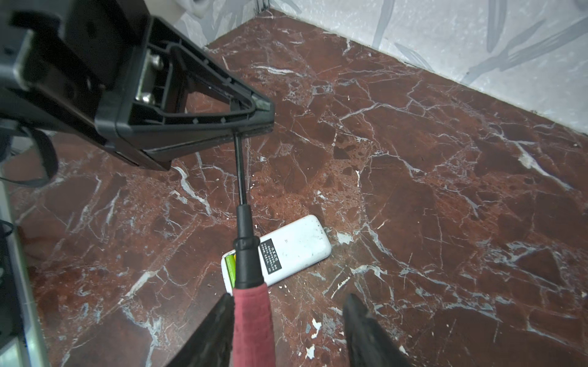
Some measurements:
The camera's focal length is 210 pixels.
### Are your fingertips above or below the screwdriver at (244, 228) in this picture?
below

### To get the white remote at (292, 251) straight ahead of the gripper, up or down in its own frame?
down

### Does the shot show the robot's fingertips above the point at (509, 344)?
yes

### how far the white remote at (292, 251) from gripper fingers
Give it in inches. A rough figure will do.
6in

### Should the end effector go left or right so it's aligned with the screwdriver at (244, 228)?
left

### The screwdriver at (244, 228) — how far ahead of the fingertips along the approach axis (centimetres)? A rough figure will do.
3cm

